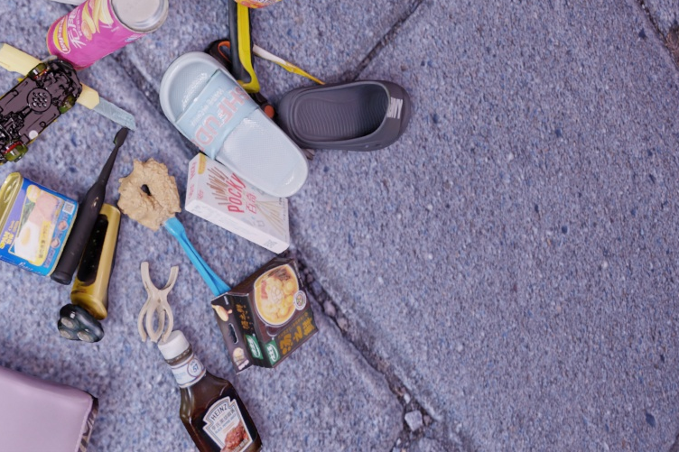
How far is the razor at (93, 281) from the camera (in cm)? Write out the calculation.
Edge pixels: (103, 203), (79, 340)
True size parallel to the image plane ≈ 16.9 cm
Apparent size = √((103 − 79)² + (340 − 203)²) = 139 px
Focal length ≈ 830 px
Distance = focal length × true size ÷ apparent size = 830 × 16.9 ÷ 139 = 100.9 cm
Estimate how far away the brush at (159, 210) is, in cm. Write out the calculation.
Edge pixels: (119, 186), (230, 288)
True size parallel to the image plane ≈ 19.8 cm
Apparent size = √((230 − 119)² + (288 − 186)²) = 151 px
Distance = focal length × true size ÷ apparent size = 830 × 19.8 ÷ 151 = 108.8 cm
